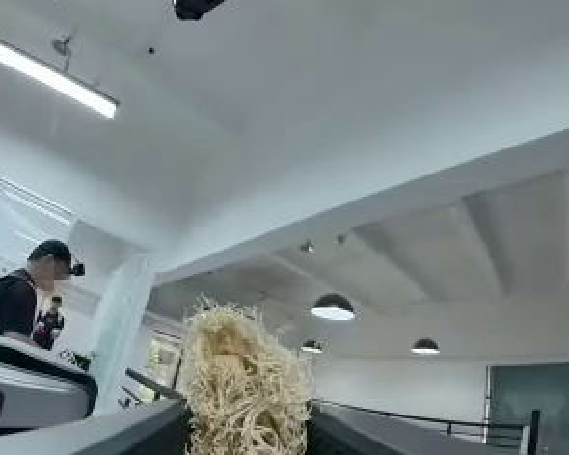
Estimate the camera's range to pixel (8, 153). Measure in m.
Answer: 2.21 metres
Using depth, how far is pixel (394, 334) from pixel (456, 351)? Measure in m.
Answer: 1.36 metres
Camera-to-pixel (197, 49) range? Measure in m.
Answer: 2.24 metres
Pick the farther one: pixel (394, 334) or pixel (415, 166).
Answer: pixel (394, 334)
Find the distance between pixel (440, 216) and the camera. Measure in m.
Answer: 3.71 metres
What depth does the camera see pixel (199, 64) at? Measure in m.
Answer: 2.35 metres
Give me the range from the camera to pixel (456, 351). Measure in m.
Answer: 4.94 metres
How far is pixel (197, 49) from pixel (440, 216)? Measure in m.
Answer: 3.42 metres
